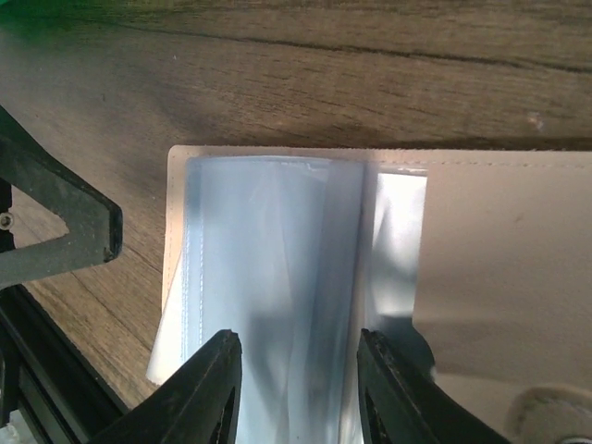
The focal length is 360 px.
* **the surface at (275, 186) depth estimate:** 0.103m
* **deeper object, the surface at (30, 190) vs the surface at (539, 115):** the surface at (30, 190)
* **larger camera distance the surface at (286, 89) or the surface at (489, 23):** the surface at (286, 89)
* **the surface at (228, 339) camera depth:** 0.087m
